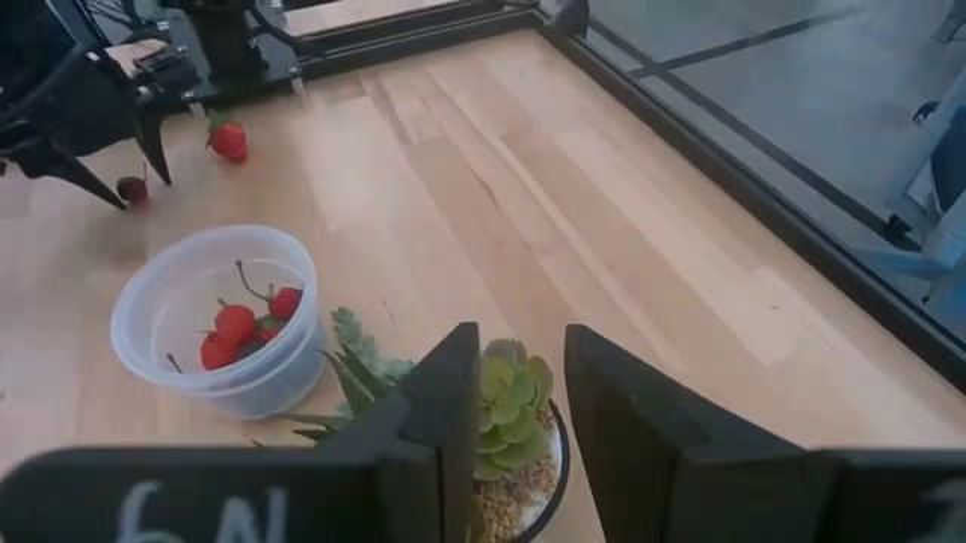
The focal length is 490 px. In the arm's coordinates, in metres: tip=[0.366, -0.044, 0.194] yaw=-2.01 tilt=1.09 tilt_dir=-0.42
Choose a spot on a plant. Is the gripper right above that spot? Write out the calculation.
Plant: pixel (515, 374)
Where the gripper would land: (518, 529)
Gap right in the picture ~ 0.002 m
Gap up in the picture ~ 0.065 m
Picture right, in the arm's axes = (cos(yaw), sin(yaw)) = (cos(-2.01), sin(-2.01)) = (-0.425, -0.905)
Picture up, in the arm's axes = (-sin(yaw), cos(yaw)) = (0.905, -0.425)
Move = gap right * picture right + gap up * picture up = 0.002 * (-0.425, -0.905) + 0.065 * (0.905, -0.425) = (0.058, -0.029) m
Target = tip + move = (0.366, -0.044) + (0.058, -0.029) = (0.424, -0.073) m
Distance to move = sqrt(0.058**2 + (-0.029)**2) = 0.065 m
Lined up (within 0.02 m)? 0.065 >= 0.02, so no
